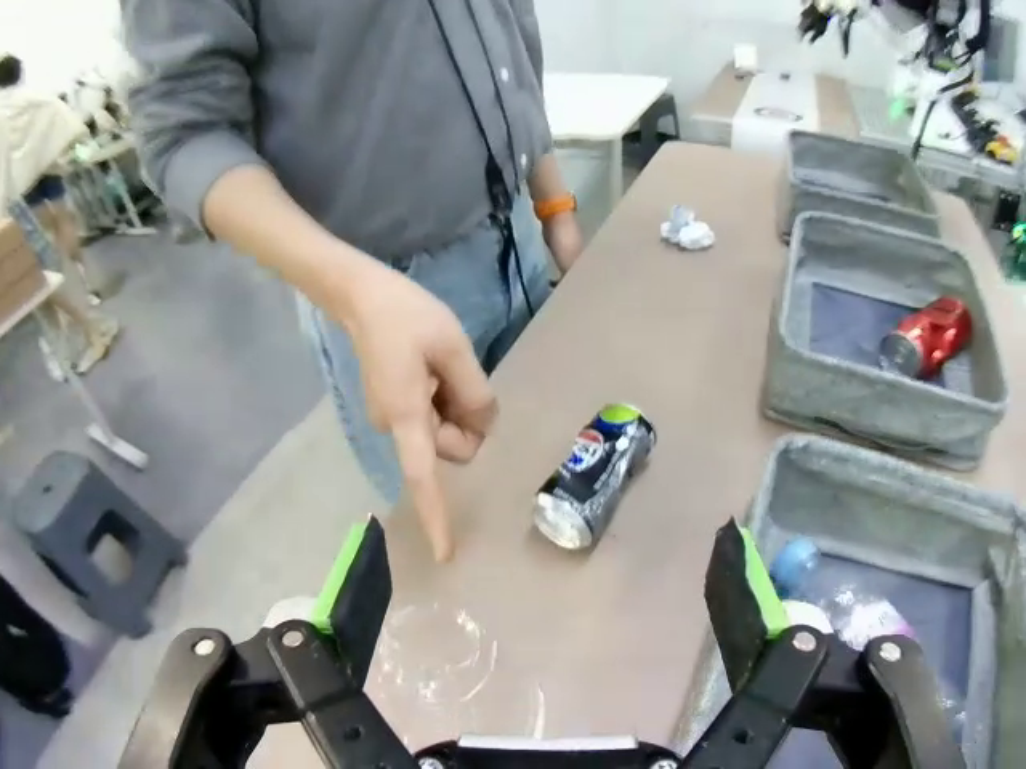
Which side is the red can at pixel (935, 332) on compared to the dark can at pixel (574, 503) in the image, right or left?
=> right
Does the dark can at pixel (574, 503) measure narrower than 0.03 metres?
=> no
As seen in the frame, should the dark can at pixel (574, 503) be carried up or down to reach the red can at pixel (935, 332)?
=> up
